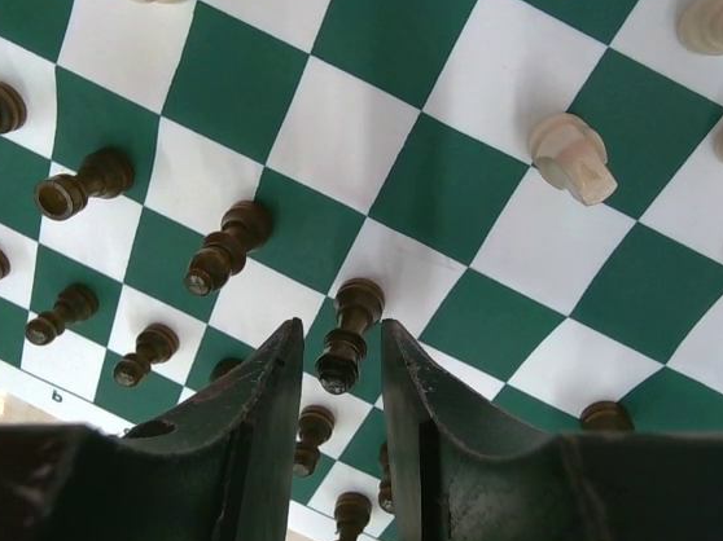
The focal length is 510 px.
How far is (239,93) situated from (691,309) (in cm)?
15.9

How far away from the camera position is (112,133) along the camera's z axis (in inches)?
6.67

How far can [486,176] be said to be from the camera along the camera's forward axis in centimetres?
15.5

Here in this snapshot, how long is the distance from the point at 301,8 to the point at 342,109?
3.0 centimetres

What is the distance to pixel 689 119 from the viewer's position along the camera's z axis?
0.139 meters

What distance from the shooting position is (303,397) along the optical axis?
0.210 meters

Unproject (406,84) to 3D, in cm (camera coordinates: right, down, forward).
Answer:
(1.3, -5.4, 14.7)

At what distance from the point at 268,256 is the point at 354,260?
0.031 meters

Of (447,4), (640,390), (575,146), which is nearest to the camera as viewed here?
(575,146)

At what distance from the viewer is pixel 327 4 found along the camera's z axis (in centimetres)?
14.1

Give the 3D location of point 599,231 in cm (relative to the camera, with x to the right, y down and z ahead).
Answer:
(7.3, -1.2, 15.7)

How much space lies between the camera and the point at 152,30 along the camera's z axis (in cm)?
15.2

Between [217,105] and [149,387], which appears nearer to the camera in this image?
[217,105]

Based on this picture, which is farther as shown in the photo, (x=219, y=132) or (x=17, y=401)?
(x=17, y=401)

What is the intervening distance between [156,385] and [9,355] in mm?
73

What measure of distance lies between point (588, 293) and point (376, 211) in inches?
2.92

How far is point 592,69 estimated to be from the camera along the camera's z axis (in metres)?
0.137

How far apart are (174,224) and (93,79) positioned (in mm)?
54

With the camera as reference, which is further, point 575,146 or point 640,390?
point 640,390

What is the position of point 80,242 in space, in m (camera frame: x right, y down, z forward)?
(-0.109, -0.011, 0.194)

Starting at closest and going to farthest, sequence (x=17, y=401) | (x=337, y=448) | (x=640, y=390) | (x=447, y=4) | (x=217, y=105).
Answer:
(x=447, y=4) < (x=217, y=105) < (x=640, y=390) < (x=337, y=448) < (x=17, y=401)

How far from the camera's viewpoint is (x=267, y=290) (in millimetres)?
189

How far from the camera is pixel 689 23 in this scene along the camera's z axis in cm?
12.6
